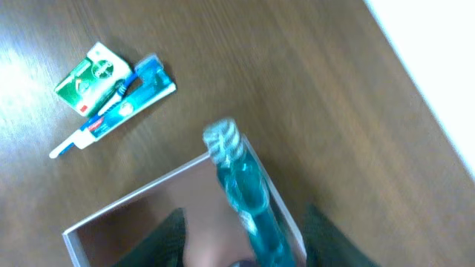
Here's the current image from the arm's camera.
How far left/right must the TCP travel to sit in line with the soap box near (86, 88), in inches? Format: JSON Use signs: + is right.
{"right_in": -7.6}
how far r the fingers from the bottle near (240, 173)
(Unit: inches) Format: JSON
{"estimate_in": 4.8}
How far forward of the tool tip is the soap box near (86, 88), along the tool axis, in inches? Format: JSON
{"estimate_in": 9.0}
